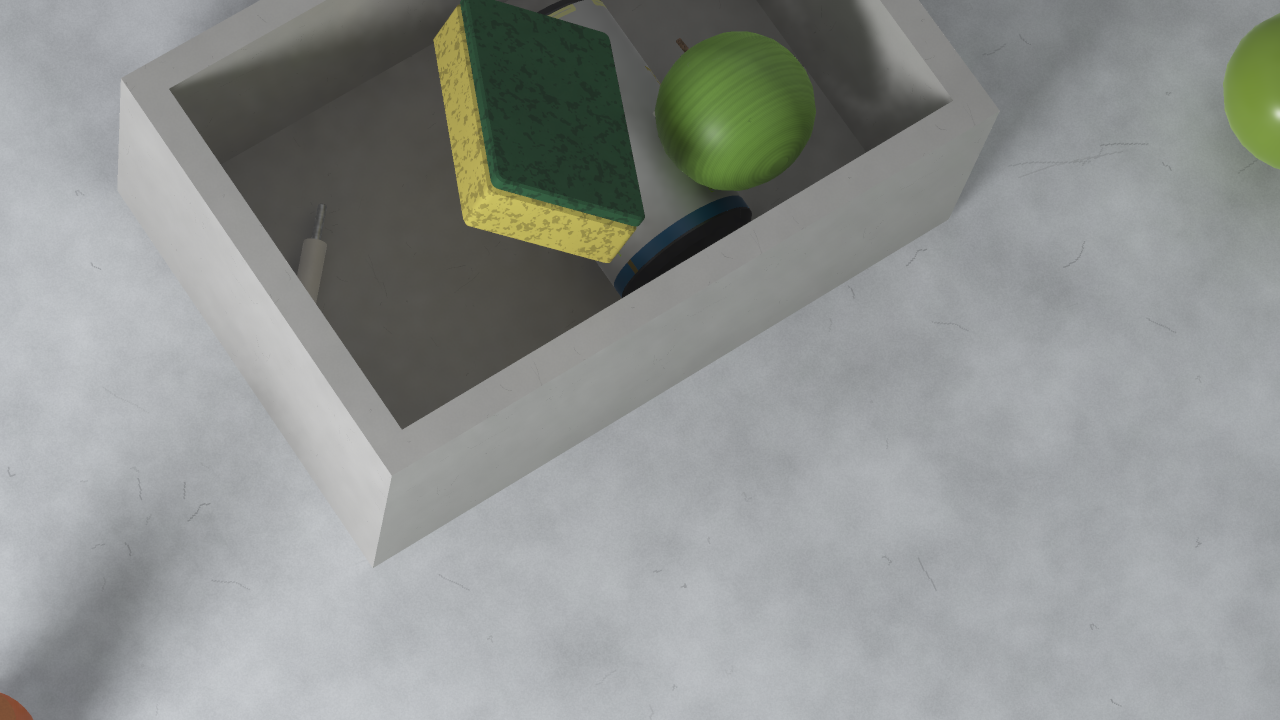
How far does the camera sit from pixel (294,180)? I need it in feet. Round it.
Estimated at 7 ft.
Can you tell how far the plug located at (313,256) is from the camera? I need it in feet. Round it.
The camera is 7 ft from the plug located at (313,256).
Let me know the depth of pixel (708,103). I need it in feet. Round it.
6 ft or so.
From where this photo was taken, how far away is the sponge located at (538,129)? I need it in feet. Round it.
About 6 ft from the camera.
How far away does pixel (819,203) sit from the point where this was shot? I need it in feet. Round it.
It's about 6 ft away.
